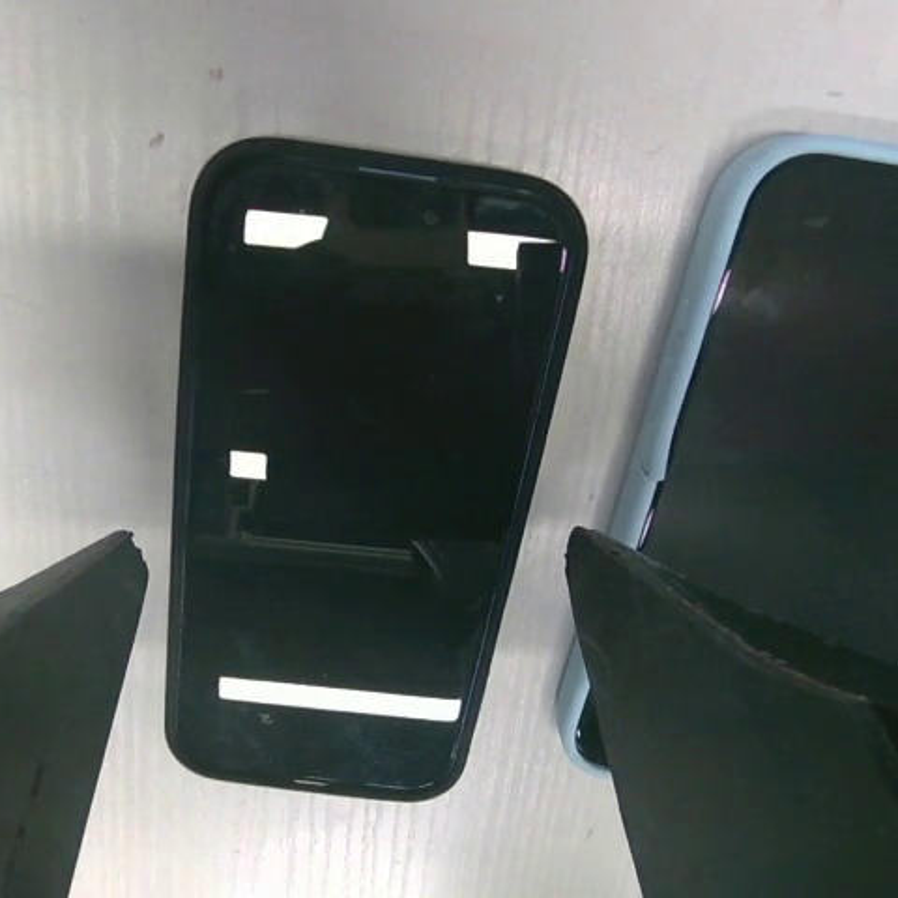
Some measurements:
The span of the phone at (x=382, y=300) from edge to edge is 0.077 metres.
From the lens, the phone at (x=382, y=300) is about 0.146 metres away.
